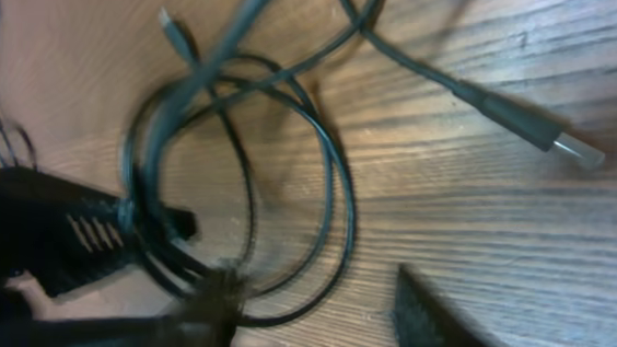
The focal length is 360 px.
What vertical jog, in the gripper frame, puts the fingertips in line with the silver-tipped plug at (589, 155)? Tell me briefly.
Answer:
Move 2.1 cm up.
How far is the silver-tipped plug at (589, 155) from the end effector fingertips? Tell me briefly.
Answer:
I'd put it at 9.5 cm.
